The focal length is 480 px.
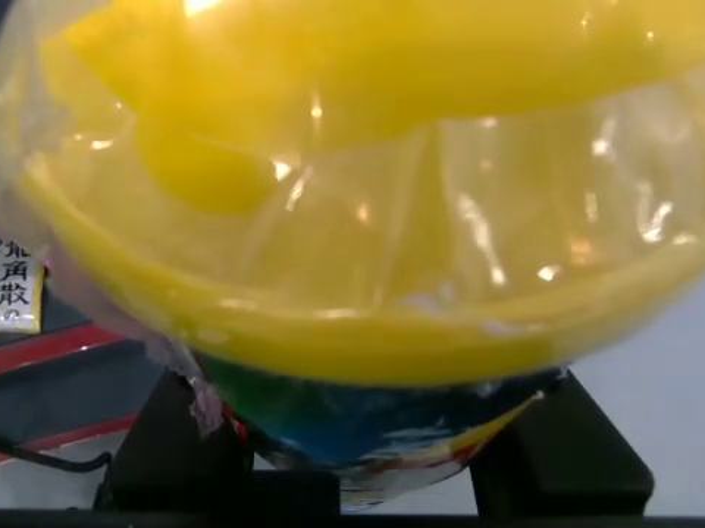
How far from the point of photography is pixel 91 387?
1.046 meters

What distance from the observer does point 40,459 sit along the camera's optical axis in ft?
3.419

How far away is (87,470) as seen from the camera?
104.6cm

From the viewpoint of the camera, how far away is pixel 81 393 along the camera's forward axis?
104.0cm

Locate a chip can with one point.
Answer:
[356, 220]

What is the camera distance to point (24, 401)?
1.026 meters

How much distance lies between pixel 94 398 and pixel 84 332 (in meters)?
0.439

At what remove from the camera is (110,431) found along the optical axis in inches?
42.01

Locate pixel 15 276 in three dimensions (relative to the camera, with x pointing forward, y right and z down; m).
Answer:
(0.684, -0.499, 0.019)

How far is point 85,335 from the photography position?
697 mm

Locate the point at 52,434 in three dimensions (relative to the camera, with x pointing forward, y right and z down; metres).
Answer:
(1.011, -0.652, 0.372)

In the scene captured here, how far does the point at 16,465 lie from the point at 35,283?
618mm

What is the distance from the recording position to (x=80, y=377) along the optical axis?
1051mm
